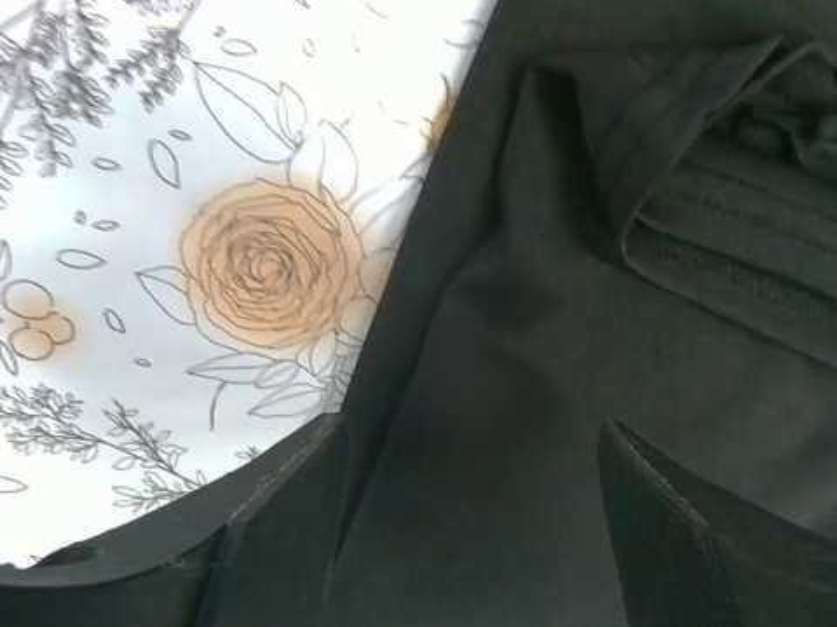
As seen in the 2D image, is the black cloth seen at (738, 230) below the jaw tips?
No.
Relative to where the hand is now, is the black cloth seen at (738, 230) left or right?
Right, that's it.
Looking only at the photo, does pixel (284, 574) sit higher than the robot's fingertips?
No.
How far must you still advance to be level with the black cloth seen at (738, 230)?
The black cloth seen at (738, 230): 3.6 cm.
